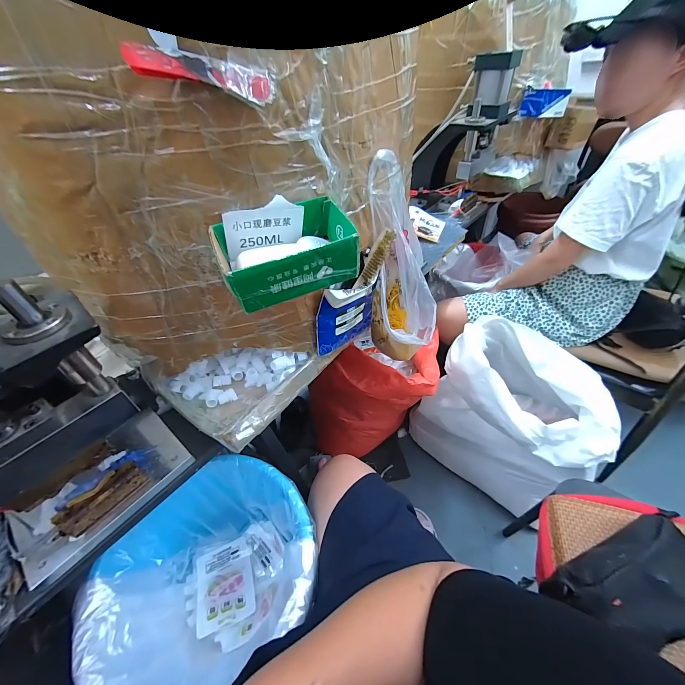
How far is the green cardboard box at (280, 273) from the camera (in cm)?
36.0
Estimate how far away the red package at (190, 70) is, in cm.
26.8
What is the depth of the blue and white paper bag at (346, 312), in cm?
55.5
